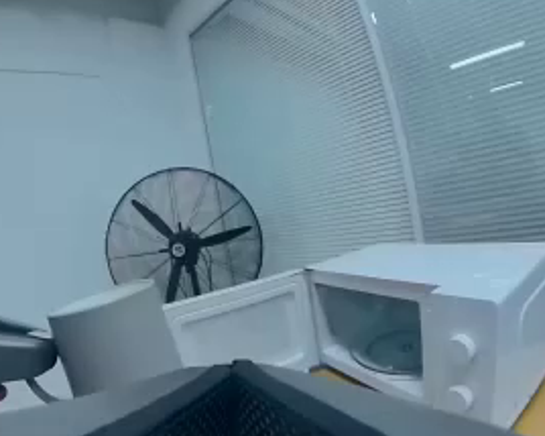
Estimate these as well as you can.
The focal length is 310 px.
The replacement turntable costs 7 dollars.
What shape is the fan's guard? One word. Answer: Round
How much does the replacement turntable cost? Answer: The replacement turntable costs 7 dollars.
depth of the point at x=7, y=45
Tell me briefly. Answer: The camera is 1.182 meters from the point at x=7, y=45.
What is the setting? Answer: An indoor room with blinds
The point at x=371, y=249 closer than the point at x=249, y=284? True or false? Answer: false
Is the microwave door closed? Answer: No, it's open.
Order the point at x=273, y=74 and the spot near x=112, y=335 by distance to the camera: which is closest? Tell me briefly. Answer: the spot near x=112, y=335
